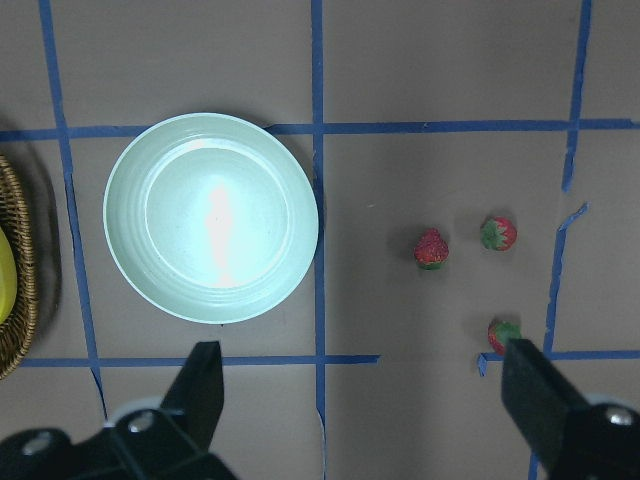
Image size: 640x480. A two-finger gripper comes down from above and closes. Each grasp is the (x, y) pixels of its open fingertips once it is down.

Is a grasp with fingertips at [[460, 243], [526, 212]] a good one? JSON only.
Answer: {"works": true}

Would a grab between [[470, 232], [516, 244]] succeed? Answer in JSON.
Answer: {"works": true}

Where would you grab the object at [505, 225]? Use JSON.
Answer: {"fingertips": [[478, 255], [511, 209]]}

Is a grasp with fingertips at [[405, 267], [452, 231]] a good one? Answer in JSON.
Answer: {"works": true}

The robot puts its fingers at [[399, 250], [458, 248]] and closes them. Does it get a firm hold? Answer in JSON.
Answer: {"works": true}

